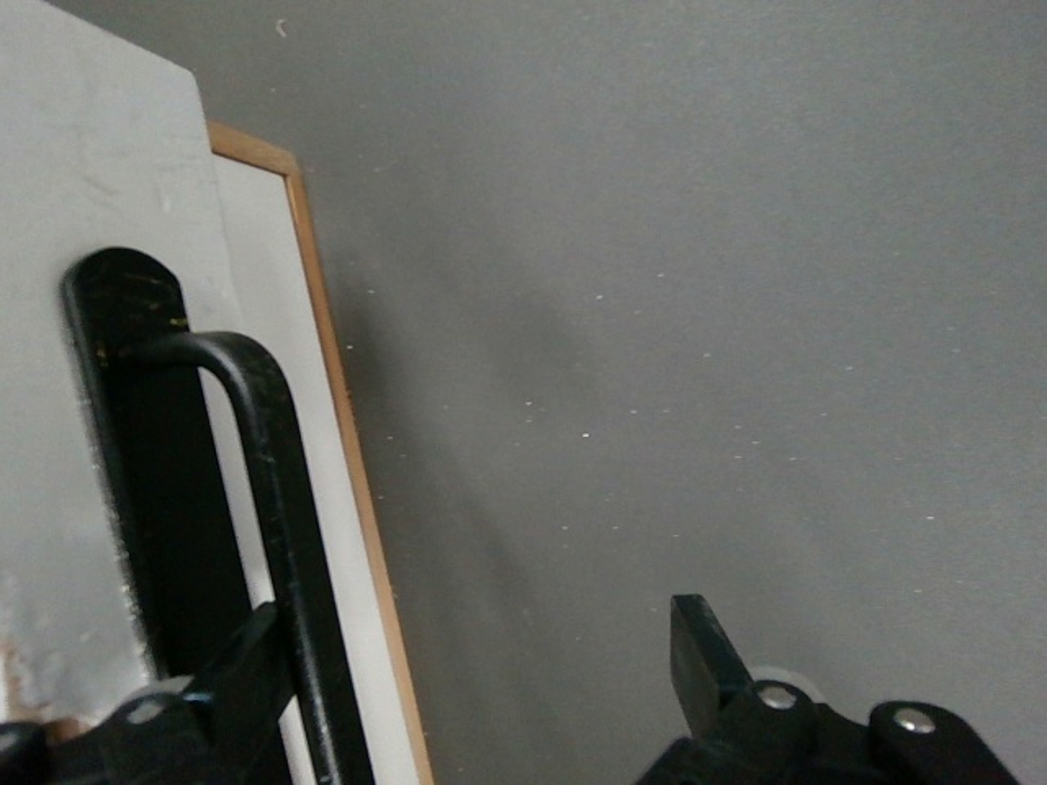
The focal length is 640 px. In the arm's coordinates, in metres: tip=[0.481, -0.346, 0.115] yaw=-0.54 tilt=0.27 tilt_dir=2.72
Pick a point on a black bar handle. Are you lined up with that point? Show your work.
Black bar handle: pixel (280, 540)
Where the gripper would land: (581, 503)
Gap right in the image ≈ -0.030 m
Gap up in the image ≈ 0.038 m (as if seen from straight overhead; perspective puts the point's pixel below the landing spot)
Image right, in the arm's axes = (cos(yaw), sin(yaw)) = (cos(-0.54), sin(-0.54)) = (0.858, -0.514)
Image up, in the arm's axes = (-sin(yaw), cos(yaw)) = (0.514, 0.858)
Move = gap right × image right + gap up × image up = -0.030 × (0.858, -0.514) + 0.038 × (0.514, 0.858) = (-0.006, 0.048) m
Target = tip + move = (0.481, -0.346) + (-0.006, 0.048) = (0.475, -0.298) m
Distance to move = √((-0.006)² + 0.048²) = 0.048 m
Lined up (within 0.02 m)? 0.048 ≥ 0.02, so no
